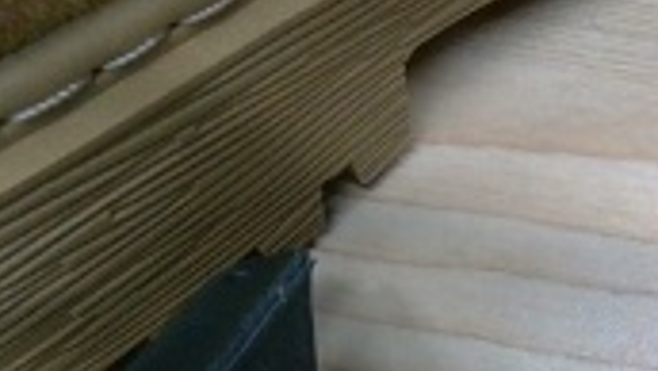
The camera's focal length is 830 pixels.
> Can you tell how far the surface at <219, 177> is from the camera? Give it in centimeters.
9.9 cm.
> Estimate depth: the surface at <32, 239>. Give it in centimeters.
8.6 cm.
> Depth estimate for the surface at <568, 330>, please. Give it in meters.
0.106 m.
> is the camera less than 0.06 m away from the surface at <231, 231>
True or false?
False.
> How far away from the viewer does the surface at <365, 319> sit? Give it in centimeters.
11.2 cm.
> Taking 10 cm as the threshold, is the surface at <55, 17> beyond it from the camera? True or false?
False.
